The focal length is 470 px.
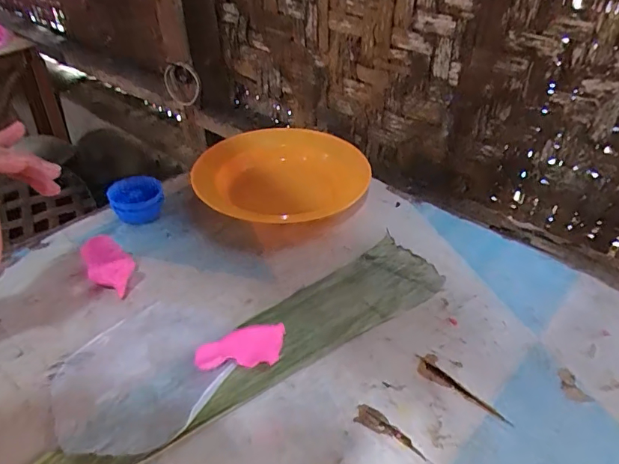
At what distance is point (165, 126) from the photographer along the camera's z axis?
118.9cm

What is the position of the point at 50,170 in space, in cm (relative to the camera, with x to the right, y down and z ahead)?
(-17.6, -4.2, 32.1)

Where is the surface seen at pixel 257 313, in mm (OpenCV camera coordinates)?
(-51, 79, 460)

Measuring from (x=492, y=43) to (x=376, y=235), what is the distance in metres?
0.324

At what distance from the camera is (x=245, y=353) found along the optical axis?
0.406 metres

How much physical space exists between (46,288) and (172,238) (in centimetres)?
13.6

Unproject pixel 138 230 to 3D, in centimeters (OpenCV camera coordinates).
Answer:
(-20.0, -0.1, 55.3)

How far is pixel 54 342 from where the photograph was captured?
1.389 feet

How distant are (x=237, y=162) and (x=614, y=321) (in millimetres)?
471

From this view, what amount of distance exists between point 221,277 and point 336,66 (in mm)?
476

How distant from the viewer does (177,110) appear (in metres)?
1.106

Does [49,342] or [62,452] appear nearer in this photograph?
[62,452]

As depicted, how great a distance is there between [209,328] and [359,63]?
538 millimetres

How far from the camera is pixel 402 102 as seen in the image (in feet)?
2.566

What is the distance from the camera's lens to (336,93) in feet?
2.788

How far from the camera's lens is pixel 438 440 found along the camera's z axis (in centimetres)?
36.0

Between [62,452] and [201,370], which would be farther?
[201,370]

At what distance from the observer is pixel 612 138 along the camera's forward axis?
0.611 meters

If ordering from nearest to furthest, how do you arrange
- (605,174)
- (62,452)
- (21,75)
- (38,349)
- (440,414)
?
(62,452)
(440,414)
(38,349)
(605,174)
(21,75)

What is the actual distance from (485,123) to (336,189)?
10.78 inches

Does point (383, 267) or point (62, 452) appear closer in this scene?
point (62, 452)

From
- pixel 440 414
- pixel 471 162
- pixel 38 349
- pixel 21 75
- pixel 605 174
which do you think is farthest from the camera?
pixel 21 75

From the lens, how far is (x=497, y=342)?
43.3 cm
